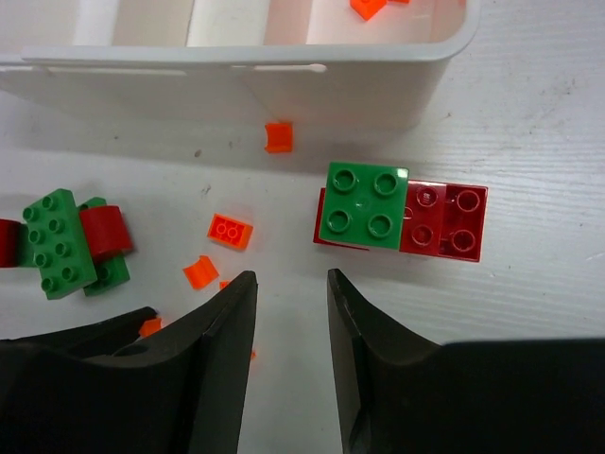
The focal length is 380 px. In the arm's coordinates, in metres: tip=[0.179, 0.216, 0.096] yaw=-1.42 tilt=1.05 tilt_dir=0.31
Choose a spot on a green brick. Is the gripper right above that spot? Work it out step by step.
Green brick: pixel (364, 204)
Going straight down, the gripper lands at: (331, 281)
Offset right in the picture ~ 0.030 m
Offset up in the picture ~ 0.027 m
Picture right, in the arm's axes = (cos(yaw), sin(yaw)) = (cos(-1.42), sin(-1.42)) = (0.150, -0.989)
Picture up, in the arm's axes = (-sin(yaw), cos(yaw)) = (0.989, 0.150)
Move = offset right * picture right + offset up * picture up = 0.030 * (0.150, -0.989) + 0.027 * (0.989, 0.150) = (0.031, -0.026) m
New position = tip + move = (0.179, 0.216) + (0.031, -0.026) = (0.210, 0.190) m
Length of the move = sqrt(0.031**2 + (-0.026)**2) = 0.040 m
Lined up (within 0.02 m)? 0.040 >= 0.02, so no
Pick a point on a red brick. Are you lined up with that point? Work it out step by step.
Red brick: pixel (444, 222)
Going straight down, the gripper lands at: (331, 281)
Offset right in the picture ~ 0.061 m
Offset up in the picture ~ 0.022 m
Picture right, in the arm's axes = (cos(yaw), sin(yaw)) = (cos(-1.42), sin(-1.42)) = (0.150, -0.989)
Picture up, in the arm's axes = (-sin(yaw), cos(yaw)) = (0.989, 0.150)
Move = offset right * picture right + offset up * picture up = 0.061 * (0.150, -0.989) + 0.022 * (0.989, 0.150) = (0.031, -0.057) m
New position = tip + move = (0.179, 0.216) + (0.031, -0.057) = (0.210, 0.159) m
Length of the move = sqrt(0.031**2 + (-0.057)**2) = 0.065 m
Lined up (within 0.02 m)? 0.065 >= 0.02, so no
